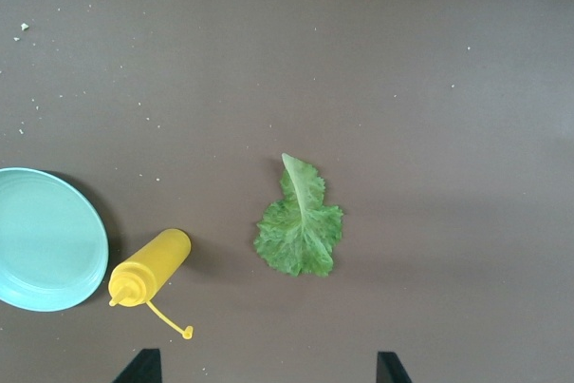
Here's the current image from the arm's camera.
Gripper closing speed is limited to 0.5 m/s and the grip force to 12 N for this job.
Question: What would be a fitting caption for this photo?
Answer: A leafy green, a yellow squeeze bottle and a turquoise dish on a brown surface.

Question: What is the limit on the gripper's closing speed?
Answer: 0.5 m/s

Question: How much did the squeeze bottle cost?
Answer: The photo can't tell us what the bottle cost.

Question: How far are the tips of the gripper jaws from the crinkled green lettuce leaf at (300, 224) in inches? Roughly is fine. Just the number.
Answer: 13

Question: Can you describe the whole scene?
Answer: A camera looks down on a plain brown surface scattered with small pale crumbs. A round turquoise dish is cut off by the left edge, with a yellow squeeze bottle lying beside it and a green leaf near the middle. Two dark gripper tips poke in at the bottom.

